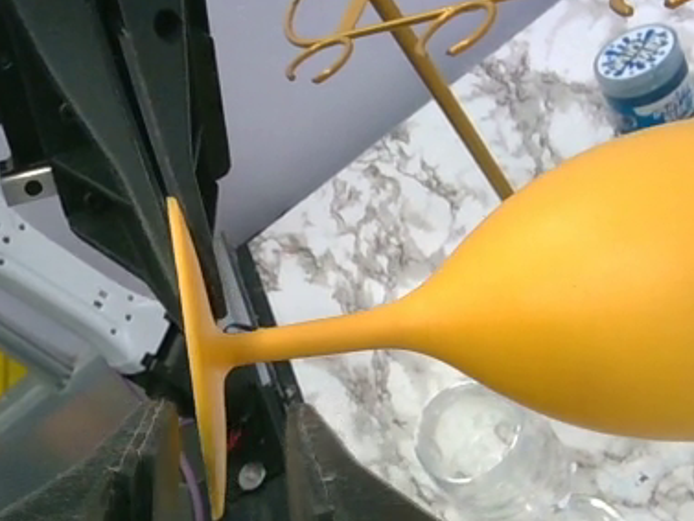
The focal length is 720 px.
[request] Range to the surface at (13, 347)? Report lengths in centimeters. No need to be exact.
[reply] roughly 91 cm
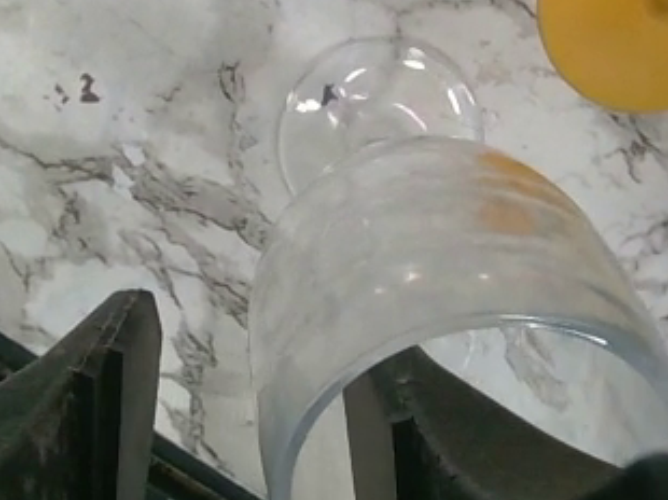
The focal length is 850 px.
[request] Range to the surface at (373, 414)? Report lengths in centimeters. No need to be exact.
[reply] roughly 10 cm
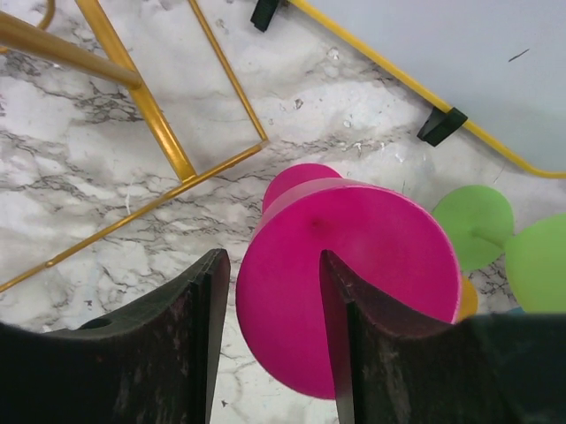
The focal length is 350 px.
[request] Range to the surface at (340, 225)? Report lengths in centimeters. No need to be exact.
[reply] roughly 15 cm
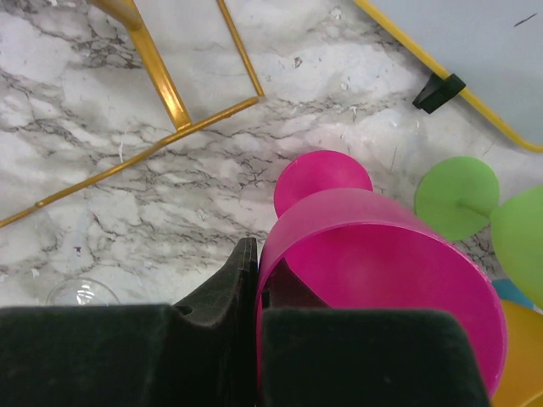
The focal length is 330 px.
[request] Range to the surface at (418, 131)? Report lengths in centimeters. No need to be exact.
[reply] roughly 27 cm
